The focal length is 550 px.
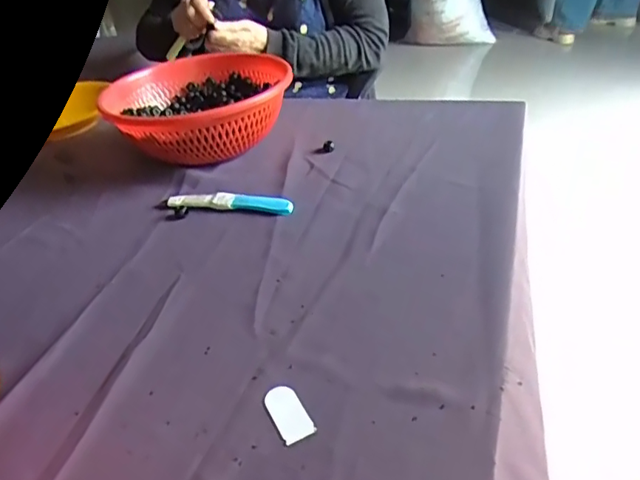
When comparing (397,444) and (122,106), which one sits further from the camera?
(122,106)

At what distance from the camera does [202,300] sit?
0.50 m

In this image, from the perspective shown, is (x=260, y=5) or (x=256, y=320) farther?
(x=260, y=5)

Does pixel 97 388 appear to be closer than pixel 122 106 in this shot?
Yes

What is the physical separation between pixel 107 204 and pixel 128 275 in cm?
16.8

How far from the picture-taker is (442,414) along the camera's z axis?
1.253 feet

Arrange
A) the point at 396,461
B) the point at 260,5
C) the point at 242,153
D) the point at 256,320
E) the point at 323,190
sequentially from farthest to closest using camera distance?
the point at 260,5 > the point at 242,153 > the point at 323,190 > the point at 256,320 > the point at 396,461

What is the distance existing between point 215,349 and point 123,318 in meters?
0.10

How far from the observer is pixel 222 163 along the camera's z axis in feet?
2.42

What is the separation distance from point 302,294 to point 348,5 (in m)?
0.68

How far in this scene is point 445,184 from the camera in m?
0.62

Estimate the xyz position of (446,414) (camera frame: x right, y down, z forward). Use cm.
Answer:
(8.7, 12.1, 38.1)

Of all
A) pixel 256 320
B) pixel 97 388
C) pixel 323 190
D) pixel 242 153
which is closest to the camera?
pixel 97 388

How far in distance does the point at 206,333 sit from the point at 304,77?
65.6 centimetres

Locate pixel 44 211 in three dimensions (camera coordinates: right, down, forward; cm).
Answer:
(-34.6, -3.6, 69.1)

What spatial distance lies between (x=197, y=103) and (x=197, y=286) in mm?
400

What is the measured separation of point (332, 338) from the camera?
0.45 meters

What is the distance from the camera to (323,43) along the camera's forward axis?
3.142 ft

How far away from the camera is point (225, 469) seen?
363mm

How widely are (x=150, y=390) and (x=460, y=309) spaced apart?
26.1 cm

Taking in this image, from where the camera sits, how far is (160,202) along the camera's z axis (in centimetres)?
65.9

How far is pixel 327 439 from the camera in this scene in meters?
0.38

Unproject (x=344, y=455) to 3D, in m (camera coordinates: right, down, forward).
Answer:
(0.016, 0.143, 0.364)
